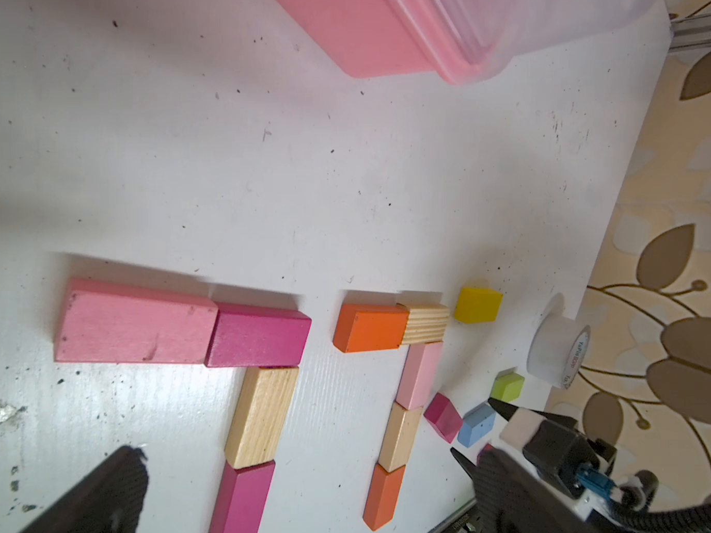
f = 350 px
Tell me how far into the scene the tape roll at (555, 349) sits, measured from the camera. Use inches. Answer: 20.4 inches
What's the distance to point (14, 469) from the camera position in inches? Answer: 5.0 inches
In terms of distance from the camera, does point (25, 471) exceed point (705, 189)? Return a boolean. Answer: false
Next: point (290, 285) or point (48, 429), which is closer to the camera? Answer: point (48, 429)
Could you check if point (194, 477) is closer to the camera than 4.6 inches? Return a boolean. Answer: false
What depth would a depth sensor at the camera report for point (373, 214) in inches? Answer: 9.4 inches
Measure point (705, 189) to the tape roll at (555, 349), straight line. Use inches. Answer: 14.4 inches
